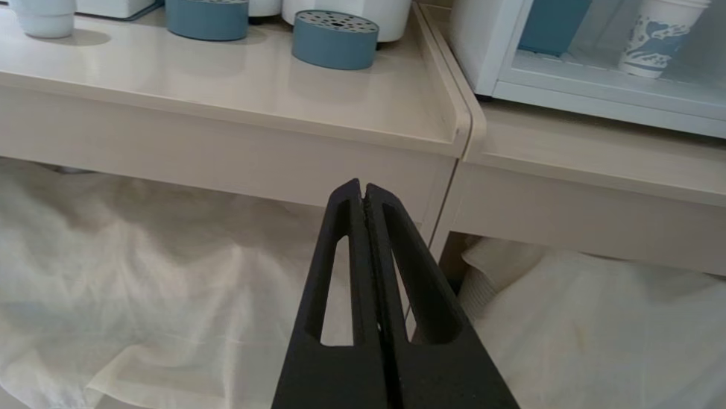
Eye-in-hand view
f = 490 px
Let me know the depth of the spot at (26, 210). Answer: Somewhere near 75.5 cm.
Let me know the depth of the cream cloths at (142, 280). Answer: Somewhere near 74.1 cm.
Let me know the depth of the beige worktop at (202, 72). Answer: Somewhere near 56.8 cm.
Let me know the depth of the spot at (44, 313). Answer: Somewhere near 75.3 cm.
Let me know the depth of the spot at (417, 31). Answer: Somewhere near 88.2 cm.
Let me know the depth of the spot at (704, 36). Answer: Somewhere near 74.1 cm.
